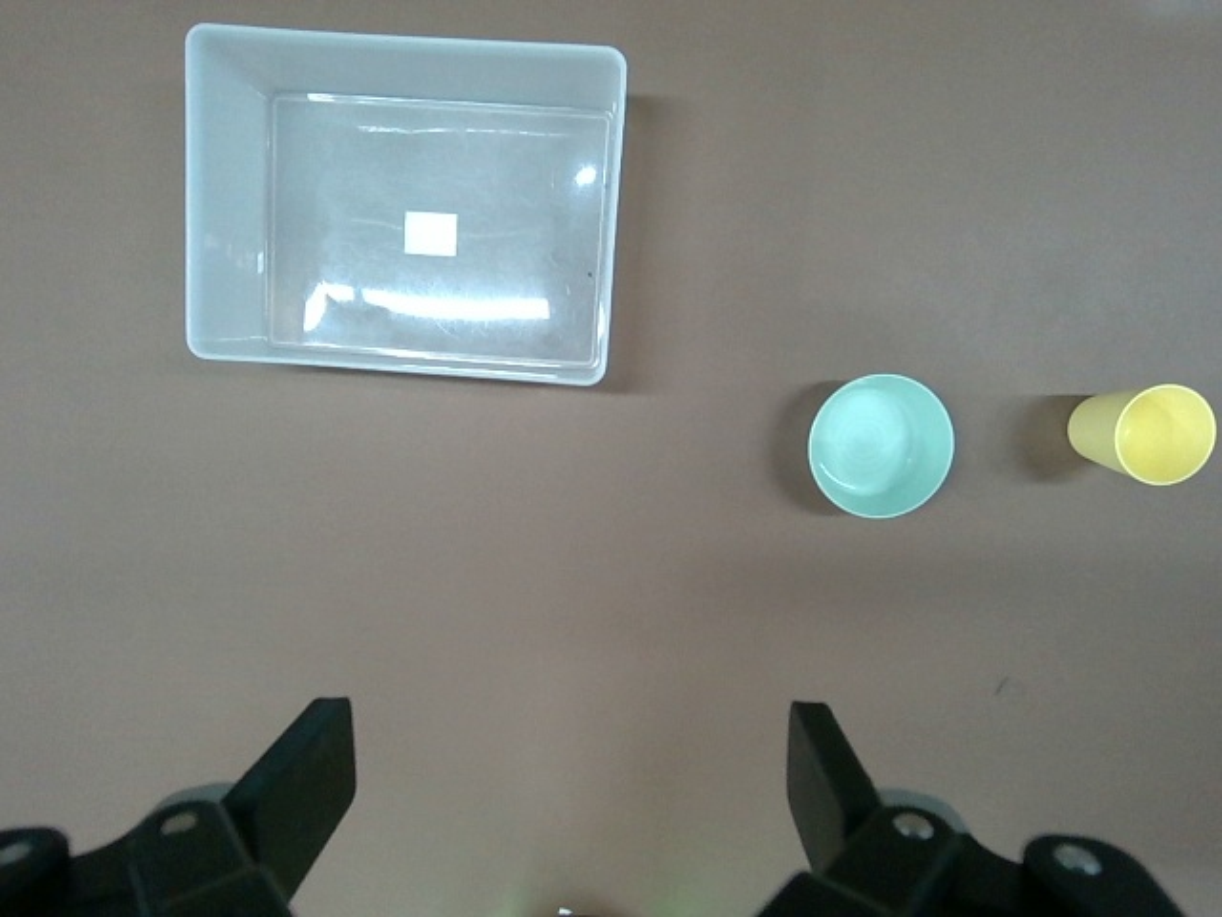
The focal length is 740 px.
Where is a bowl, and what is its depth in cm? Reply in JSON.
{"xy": [405, 199], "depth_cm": 62.9}
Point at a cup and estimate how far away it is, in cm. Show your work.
Position in the image: (881, 447)
Edge pixels: (808, 447), (953, 447)
Size in the image = 953 - 808 = 145 px
True size ≈ 11.9 cm
Depth = focal length × true size / size in the image = 740 × 11.9 / 145 = 60.7 cm
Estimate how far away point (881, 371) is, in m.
0.636
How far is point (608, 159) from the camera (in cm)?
60.6
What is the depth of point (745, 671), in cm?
66.3
